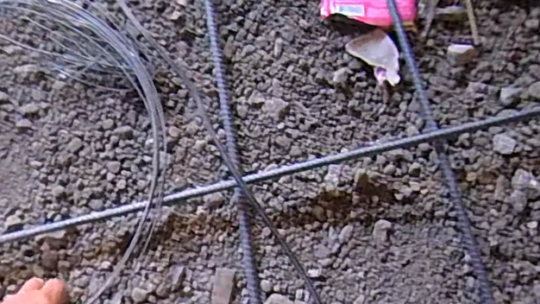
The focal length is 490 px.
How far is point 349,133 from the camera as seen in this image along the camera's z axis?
589mm

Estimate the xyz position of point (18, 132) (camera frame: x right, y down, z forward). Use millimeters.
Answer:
(-303, -23, 586)

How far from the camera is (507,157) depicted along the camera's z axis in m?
0.575

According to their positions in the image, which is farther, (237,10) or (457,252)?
(237,10)

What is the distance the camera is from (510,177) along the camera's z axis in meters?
0.569

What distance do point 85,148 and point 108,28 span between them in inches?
5.87

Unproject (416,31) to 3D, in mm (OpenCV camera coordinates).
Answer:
(180, -148, 600)

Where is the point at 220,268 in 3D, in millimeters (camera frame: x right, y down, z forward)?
(-56, 132, 554)

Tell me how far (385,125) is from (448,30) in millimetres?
150

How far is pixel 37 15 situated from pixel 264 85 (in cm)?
29.7

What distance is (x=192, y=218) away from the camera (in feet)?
1.834

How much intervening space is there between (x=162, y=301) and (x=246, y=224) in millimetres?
127

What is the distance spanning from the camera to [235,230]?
56.1 centimetres

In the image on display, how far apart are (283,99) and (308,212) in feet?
0.456

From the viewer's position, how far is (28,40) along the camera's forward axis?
1.978ft

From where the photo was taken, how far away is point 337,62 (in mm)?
601

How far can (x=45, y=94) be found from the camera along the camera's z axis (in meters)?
0.591

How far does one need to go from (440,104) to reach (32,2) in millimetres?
523

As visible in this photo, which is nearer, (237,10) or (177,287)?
(177,287)

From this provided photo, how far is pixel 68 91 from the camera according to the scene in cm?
59.1
